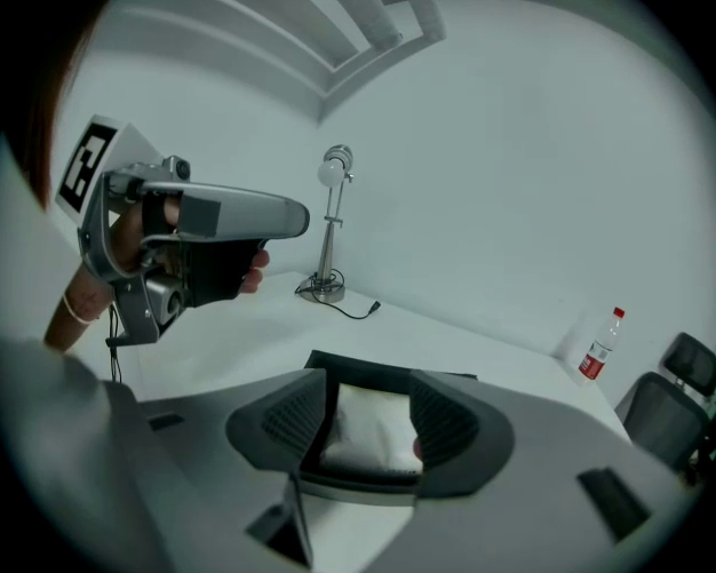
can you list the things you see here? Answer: there's a metal desk lamp with a cable, a bottle with a red cap, a white table, a dark chair, a hand holding a grey gripper device, and a whitish thing between the gripper jaws in front.
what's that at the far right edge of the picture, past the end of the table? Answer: a dark office chair
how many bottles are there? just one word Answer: one
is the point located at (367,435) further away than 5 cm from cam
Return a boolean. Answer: True
